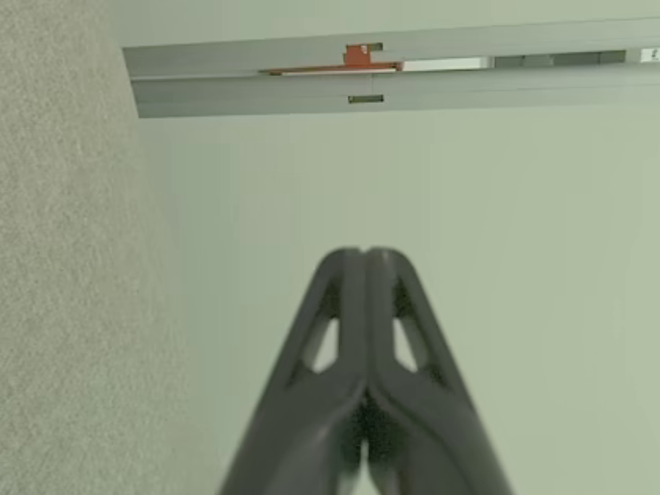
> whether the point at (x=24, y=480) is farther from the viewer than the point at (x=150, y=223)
No
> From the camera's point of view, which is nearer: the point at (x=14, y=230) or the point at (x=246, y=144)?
The point at (x=14, y=230)
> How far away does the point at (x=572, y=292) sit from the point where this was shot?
0.870 metres
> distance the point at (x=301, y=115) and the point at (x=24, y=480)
0.540 metres
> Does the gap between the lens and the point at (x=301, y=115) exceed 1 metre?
No
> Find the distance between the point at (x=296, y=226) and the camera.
0.842 metres
